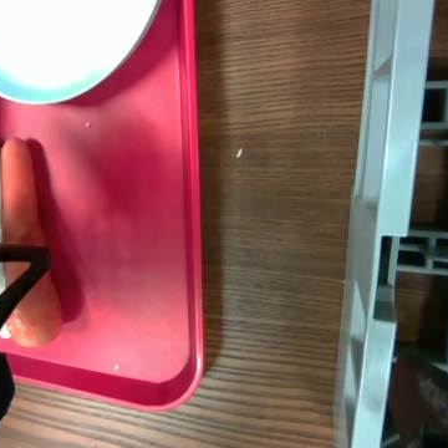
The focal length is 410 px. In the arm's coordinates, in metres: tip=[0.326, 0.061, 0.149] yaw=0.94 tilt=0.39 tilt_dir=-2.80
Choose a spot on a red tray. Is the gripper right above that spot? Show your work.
Red tray: at (113, 138)
Where the gripper would land: (283, 230)
Gap right in the picture ~ -0.113 m
Gap up in the picture ~ 0.053 m
Picture right, in the arm's axes = (cos(yaw), sin(yaw)) = (cos(0.94), sin(0.94)) = (0.590, 0.808)
Picture up, in the arm's axes = (-sin(yaw), cos(yaw)) = (-0.808, 0.590)
Move = gap right * picture right + gap up * picture up = -0.113 * (0.590, 0.808) + 0.053 * (-0.808, 0.590) = (-0.109, -0.060) m
Goal = tip + move = (0.326, 0.061) + (-0.109, -0.060) = (0.217, 0.001) m
Length of the move = sqrt((-0.109)**2 + (-0.060)**2) = 0.124 m
Lined up (within 0.02 m)? 0.124 >= 0.02, so no
